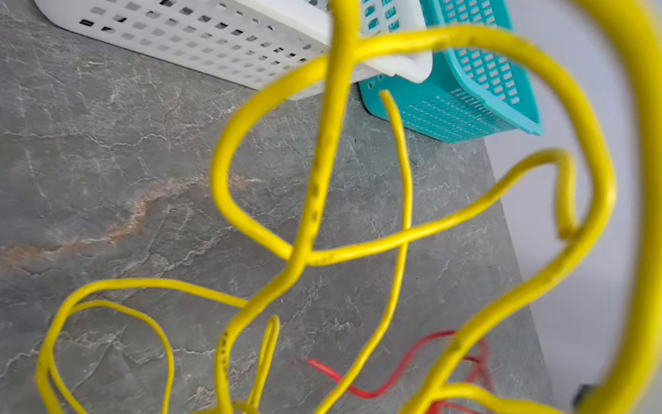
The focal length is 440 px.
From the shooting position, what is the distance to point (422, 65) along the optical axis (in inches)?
12.40

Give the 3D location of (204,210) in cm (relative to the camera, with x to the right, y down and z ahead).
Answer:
(-7.9, 0.3, 26.7)

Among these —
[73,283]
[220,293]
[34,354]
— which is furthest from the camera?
[220,293]

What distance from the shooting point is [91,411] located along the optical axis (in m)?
0.180

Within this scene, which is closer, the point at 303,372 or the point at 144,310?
the point at 144,310

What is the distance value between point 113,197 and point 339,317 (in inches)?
7.10

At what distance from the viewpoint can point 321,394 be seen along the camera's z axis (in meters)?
0.287

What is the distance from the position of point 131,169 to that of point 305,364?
0.158 meters

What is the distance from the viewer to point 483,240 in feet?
1.973

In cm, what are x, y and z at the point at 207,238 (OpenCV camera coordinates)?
(-7.6, 1.9, 26.1)

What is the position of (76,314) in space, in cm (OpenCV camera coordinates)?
(-11.9, 4.7, 19.0)

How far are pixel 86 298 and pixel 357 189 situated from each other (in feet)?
0.843

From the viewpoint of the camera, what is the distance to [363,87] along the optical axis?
0.457 metres

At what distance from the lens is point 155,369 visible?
0.209 meters

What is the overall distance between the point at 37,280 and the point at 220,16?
0.482 ft

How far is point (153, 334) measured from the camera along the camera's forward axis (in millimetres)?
215

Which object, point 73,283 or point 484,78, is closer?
point 73,283

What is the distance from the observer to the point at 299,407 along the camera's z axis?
10.59 inches

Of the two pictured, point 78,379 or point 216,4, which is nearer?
point 78,379

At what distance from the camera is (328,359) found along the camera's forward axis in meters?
0.303

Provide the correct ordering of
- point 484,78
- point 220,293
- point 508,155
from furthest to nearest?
point 508,155 → point 484,78 → point 220,293

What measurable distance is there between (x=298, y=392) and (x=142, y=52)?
21.6 cm

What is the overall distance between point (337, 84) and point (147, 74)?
9.37 inches
